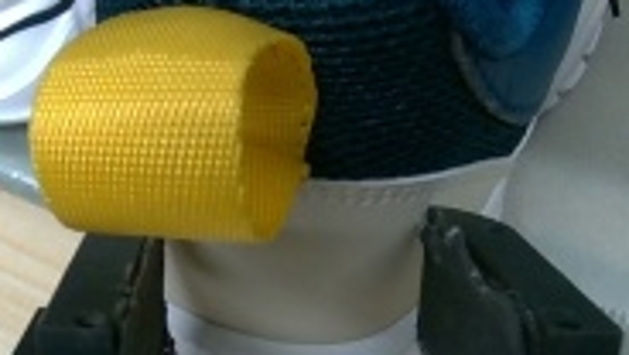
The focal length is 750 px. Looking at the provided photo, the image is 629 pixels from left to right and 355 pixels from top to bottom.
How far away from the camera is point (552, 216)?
0.185 m

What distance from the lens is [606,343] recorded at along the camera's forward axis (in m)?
0.073

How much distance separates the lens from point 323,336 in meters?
0.106

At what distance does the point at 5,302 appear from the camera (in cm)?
17.7

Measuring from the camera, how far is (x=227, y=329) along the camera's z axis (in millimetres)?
107

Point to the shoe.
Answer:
[295, 325]

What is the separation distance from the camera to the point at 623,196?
0.188m
